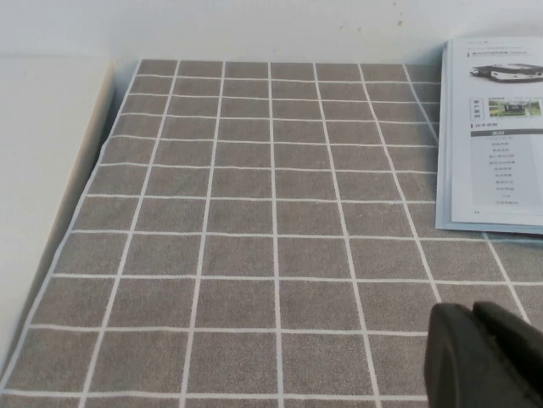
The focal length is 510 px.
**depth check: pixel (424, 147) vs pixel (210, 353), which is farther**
Pixel (424, 147) lies farther out.

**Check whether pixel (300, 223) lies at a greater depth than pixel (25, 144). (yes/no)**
no

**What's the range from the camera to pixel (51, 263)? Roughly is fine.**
Its depth is about 344 millimetres.

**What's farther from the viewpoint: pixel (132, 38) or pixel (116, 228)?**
Pixel (132, 38) is further away.

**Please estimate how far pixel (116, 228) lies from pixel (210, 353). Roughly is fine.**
Best guess: 131 millimetres.

